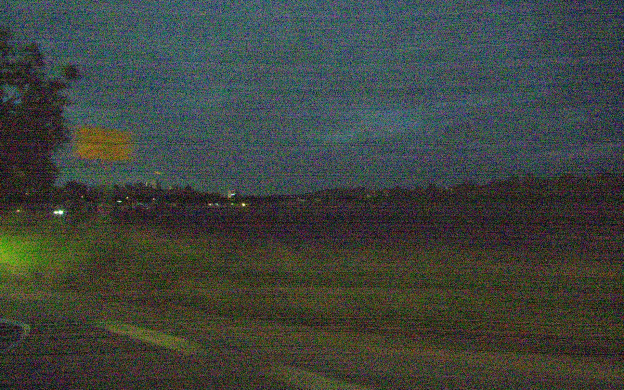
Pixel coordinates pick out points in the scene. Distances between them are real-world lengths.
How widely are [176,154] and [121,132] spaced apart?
1128 millimetres

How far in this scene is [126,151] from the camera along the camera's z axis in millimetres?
6656

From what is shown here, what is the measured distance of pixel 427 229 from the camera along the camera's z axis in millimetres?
21186

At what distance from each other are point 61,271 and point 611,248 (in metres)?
13.5

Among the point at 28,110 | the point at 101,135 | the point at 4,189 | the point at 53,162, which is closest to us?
the point at 101,135

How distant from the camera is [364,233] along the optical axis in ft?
65.7

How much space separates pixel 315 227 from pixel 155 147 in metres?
21.2

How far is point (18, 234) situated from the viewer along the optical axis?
23.5 feet

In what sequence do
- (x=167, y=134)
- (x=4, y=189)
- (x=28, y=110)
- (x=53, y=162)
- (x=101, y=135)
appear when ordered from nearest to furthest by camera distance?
(x=101, y=135) → (x=167, y=134) → (x=28, y=110) → (x=53, y=162) → (x=4, y=189)

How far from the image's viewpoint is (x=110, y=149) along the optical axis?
6.47 metres

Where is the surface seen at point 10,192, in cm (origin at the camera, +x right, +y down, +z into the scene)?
(-2152, -58, 2278)

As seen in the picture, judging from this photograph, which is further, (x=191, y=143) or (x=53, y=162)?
(x=53, y=162)

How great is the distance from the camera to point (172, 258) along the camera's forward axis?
524 centimetres

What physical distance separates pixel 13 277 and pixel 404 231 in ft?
62.1

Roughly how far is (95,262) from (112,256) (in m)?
0.31

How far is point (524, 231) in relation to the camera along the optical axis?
57.3 ft

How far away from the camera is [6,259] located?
689cm

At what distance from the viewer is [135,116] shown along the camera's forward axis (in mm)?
6589

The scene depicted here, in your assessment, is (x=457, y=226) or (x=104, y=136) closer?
(x=104, y=136)

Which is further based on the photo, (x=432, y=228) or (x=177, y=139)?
(x=432, y=228)

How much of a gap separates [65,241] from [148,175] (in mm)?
2019

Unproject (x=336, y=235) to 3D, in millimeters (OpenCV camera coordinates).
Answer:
(1556, 2108, 20241)

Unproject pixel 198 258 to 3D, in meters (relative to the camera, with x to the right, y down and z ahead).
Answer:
(-1.98, 0.95, 5.52)
